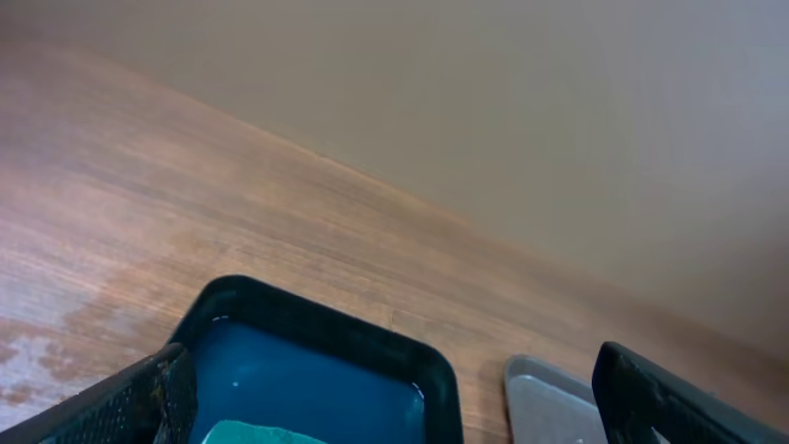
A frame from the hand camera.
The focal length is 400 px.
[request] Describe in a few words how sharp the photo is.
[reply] Slightly soft and blurry
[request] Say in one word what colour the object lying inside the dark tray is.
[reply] Green
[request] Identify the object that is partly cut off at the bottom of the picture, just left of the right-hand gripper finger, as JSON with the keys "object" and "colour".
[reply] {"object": "tray", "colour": "grey"}
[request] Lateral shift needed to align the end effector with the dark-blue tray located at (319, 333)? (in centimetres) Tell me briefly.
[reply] Around 5.6 cm left.
